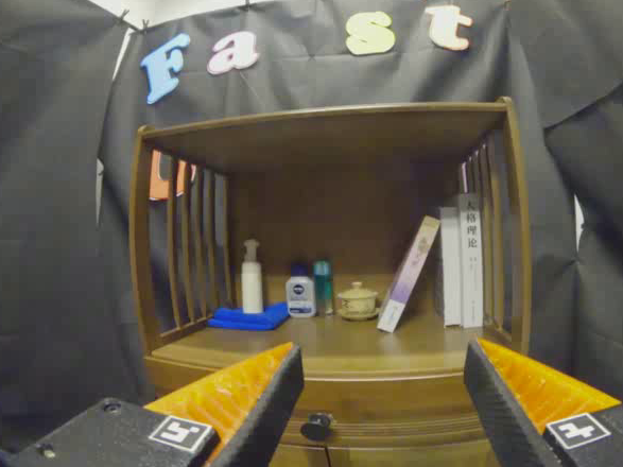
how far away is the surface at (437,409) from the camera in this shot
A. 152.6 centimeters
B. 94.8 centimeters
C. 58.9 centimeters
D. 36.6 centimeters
D.
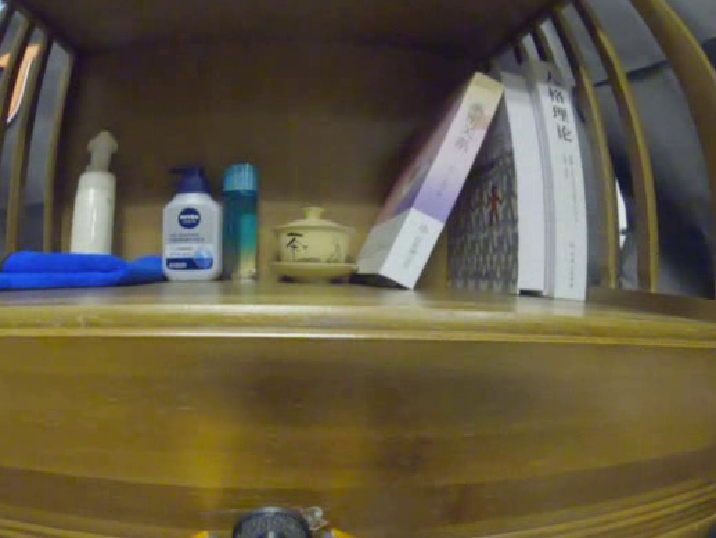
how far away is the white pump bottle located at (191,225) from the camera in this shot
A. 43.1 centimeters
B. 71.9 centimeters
A.
